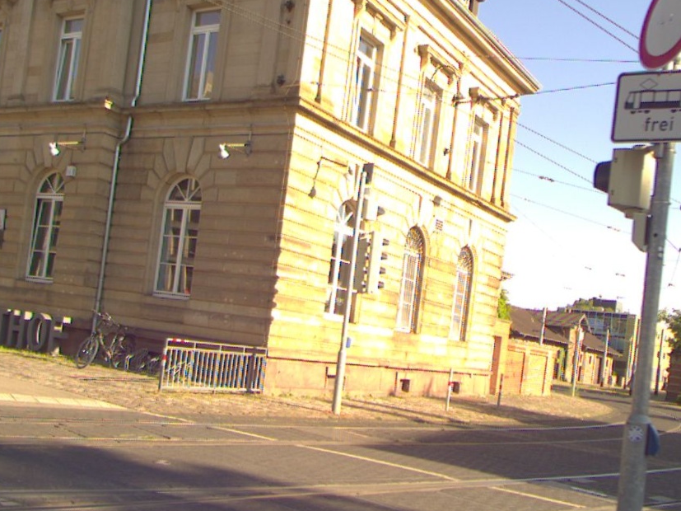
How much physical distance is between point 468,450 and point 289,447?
341 cm

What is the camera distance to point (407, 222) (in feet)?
70.5

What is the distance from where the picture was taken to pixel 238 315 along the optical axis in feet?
57.0

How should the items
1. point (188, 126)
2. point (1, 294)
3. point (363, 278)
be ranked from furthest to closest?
1. point (1, 294)
2. point (188, 126)
3. point (363, 278)

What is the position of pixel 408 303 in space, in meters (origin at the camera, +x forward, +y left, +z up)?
(22.21, -1.86, -1.29)

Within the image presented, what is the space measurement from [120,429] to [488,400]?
1724 centimetres

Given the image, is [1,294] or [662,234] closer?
[662,234]

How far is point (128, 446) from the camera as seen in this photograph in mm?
8904

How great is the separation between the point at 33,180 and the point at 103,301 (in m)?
3.83

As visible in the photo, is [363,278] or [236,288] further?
[236,288]

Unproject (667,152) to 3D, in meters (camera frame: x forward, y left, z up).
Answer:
(5.24, -2.09, 0.63)

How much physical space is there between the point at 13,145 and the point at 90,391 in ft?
33.4

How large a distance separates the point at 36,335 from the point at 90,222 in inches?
114

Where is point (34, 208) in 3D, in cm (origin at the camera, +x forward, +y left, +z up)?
(2116, 782, 112)

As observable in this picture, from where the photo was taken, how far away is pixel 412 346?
2215 centimetres

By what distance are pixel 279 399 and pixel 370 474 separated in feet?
26.3

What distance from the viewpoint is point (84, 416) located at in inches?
425

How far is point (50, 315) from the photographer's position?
19842mm

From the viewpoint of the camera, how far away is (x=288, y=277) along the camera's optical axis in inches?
681

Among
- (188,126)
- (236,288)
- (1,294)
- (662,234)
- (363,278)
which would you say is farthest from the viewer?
(1,294)

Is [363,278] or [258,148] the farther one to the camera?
[258,148]

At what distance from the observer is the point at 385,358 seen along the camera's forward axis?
2097 centimetres

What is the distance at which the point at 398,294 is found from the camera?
21.4 meters
